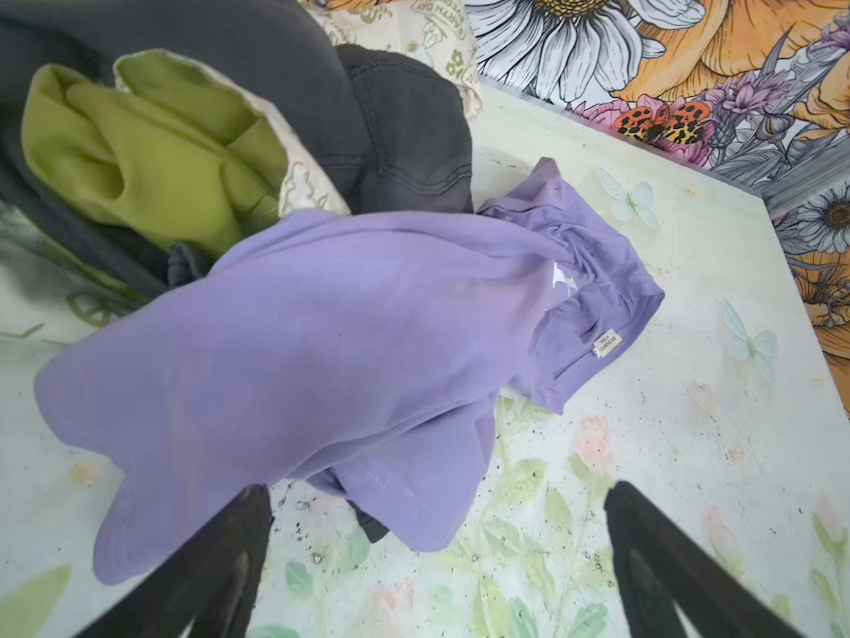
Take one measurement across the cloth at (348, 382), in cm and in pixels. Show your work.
True span: about 15.9 cm
Opposite edges: (314, 209), (375, 520)
Span in the image = sqrt((375 - 314)^2 + (520 - 209)^2) = 317 px
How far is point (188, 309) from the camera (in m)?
0.153
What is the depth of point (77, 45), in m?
0.236
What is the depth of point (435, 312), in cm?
17.6
